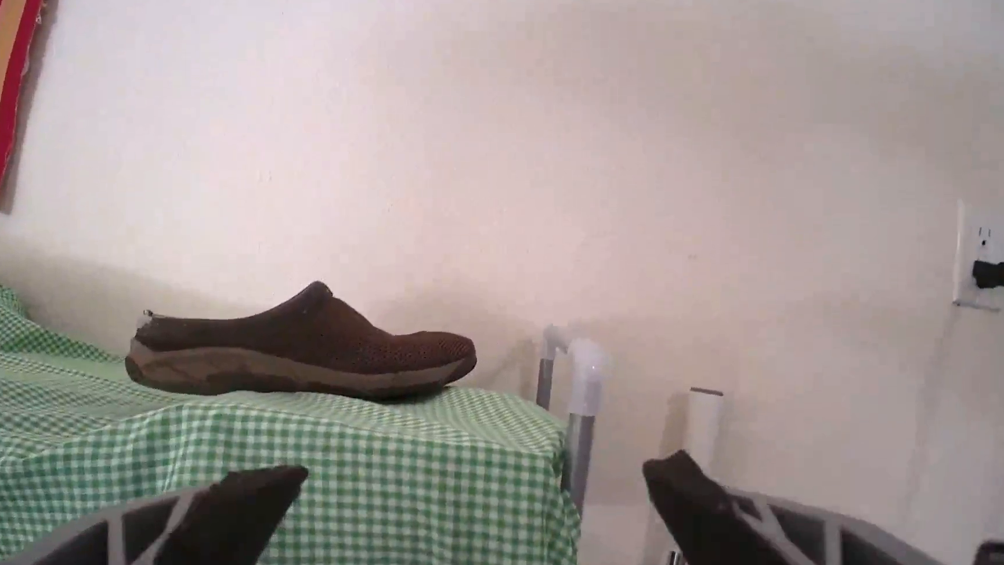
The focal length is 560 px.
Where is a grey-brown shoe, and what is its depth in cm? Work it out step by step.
Location: (311, 343)
Endpoints: (136, 334), (473, 344)
Span in pixels = sqrt((473 - 136)^2 + (344 - 334)^2) = 337 px
Physical span: about 25.0 cm
Distance = focal length * physical span / span in pixels = 560 * 25.0 / 337 = 41.5 cm
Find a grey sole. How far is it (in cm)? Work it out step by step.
Location: (208, 367)
Endpoints: (126, 365), (449, 381)
Span in pixels = sqrt((449 - 126)^2 + (381 - 365)^2) = 323 px
Physical span: about 22.8 cm
Distance = focal length * physical span / span in pixels = 560 * 22.8 / 323 = 39.5 cm
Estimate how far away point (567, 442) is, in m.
0.268
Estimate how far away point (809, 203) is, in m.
0.551
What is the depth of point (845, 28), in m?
0.546
